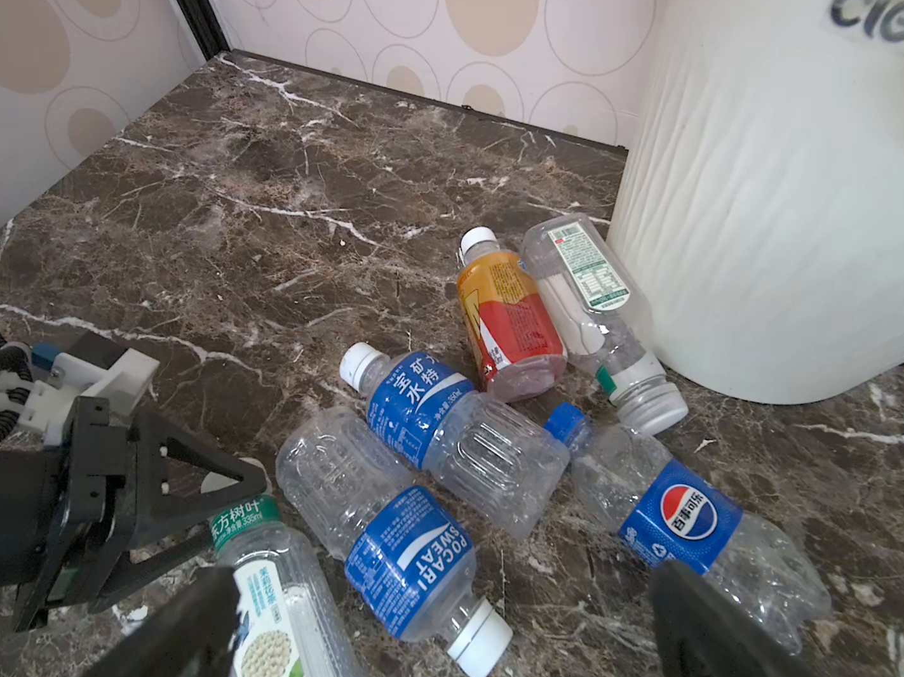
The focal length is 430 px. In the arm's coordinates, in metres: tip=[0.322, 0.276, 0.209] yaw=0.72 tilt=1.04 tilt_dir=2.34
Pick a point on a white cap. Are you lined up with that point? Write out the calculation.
White cap: at (481, 643)
Where the gripper would land if it went straight down: (463, 613)
Gap right in the image ≈ 0.008 m
Gap up in the image ≈ -0.012 m
Image right, in the arm's axes = (cos(yaw), sin(yaw)) = (cos(0.72), sin(0.72)) = (0.752, 0.659)
Image up, in the arm's axes = (-sin(yaw), cos(yaw)) = (-0.659, 0.752)
Move = gap right × image right + gap up × image up = 0.008 × (0.752, 0.659) + (-0.012) × (-0.659, 0.752) = (0.014, -0.004) m
Goal = tip + move = (0.322, 0.276) + (0.014, -0.004) = (0.336, 0.272) m
Length of the move = √(0.014² + (-0.004)²) = 0.015 m
Lined up (within 0.02 m)? 0.015 < 0.02, so yes
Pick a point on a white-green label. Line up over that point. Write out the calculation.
White-green label: at (600, 284)
Where the gripper would land if it went straight down: (463, 613)
Gap right in the image ≈ 0.101 m
Gap up in the image ≈ 0.184 m
Image right, in the arm's axes = (cos(yaw), sin(yaw)) = (cos(0.72), sin(0.72)) = (0.752, 0.659)
Image up, in the arm's axes = (-sin(yaw), cos(yaw)) = (-0.659, 0.752)
Move = gap right × image right + gap up × image up = 0.101 × (0.752, 0.659) + 0.184 × (-0.659, 0.752) = (-0.045, 0.205) m
Goal = tip + move = (0.322, 0.276) + (-0.045, 0.205) = (0.277, 0.481) m
Length of the move = √((-0.045)² + 0.205²) = 0.210 m
Lined up before the move (within 0.02 m)? 0.210 ≥ 0.02, so no
